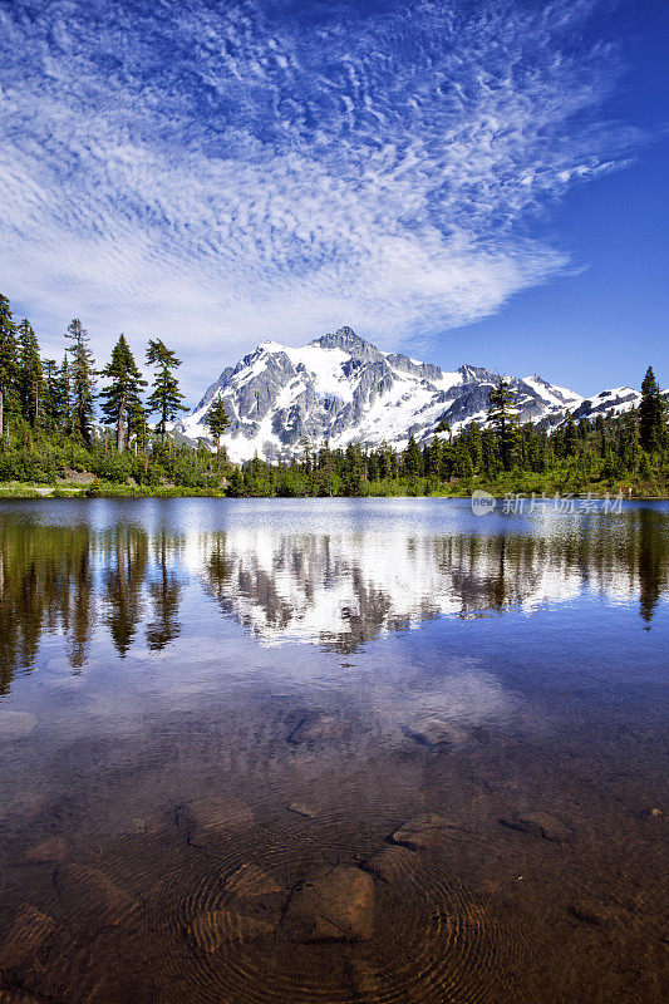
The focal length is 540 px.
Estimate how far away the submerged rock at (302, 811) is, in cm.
540.2
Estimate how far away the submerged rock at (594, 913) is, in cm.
413.7
